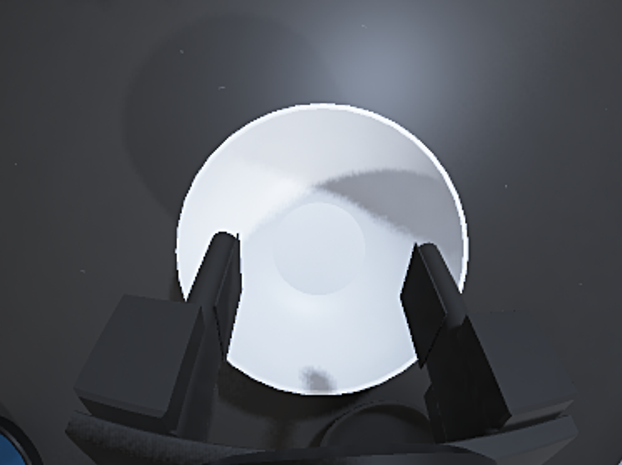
Q: Range to the bowl at (322, 242)?
A: 0.251 meters
Q: Quick one: depth of the point at (367, 44)?
A: 0.262 meters
Q: Give an estimate of the distance between the point at (85, 237) and the bowl at (322, 242).
A: 0.194 meters
Q: The point at (5, 145) and the point at (149, 447): which is further from the camera?
A: the point at (5, 145)
Q: How much is the distance from the point at (456, 99) to the point at (149, 447)?
A: 0.305 meters
